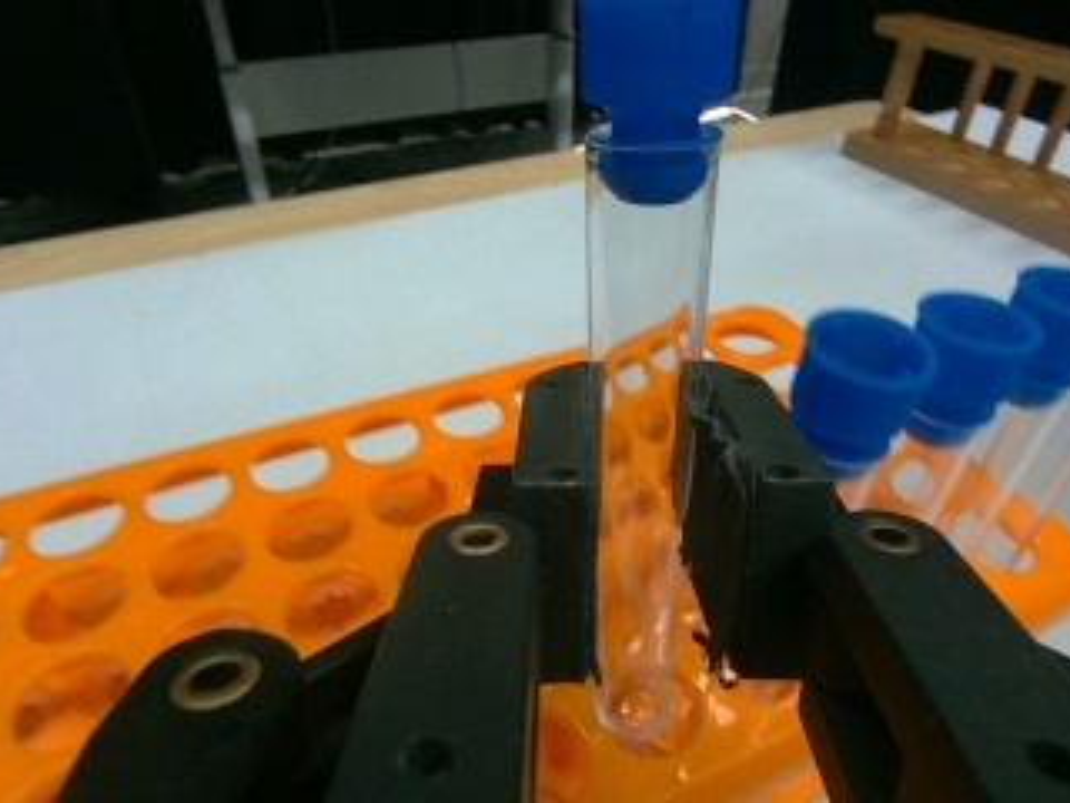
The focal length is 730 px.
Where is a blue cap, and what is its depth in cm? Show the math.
Position in the image: (864, 376)
Endpoints: (804, 357), (903, 420)
Span in the image = sqrt((903 - 804)^2 + (420 - 357)^2) = 117 px
Actual span: about 1.4 cm
Depth = focal length * actual span / span in the image = 730 * 1.4 / 117 = 8.7 cm
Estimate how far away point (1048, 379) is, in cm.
11.5
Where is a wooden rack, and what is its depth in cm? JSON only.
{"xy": [1058, 209], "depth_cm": 39.6}
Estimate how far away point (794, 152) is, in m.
0.492
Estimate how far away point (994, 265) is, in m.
0.373
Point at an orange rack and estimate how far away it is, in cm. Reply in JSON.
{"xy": [31, 593], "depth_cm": 14.3}
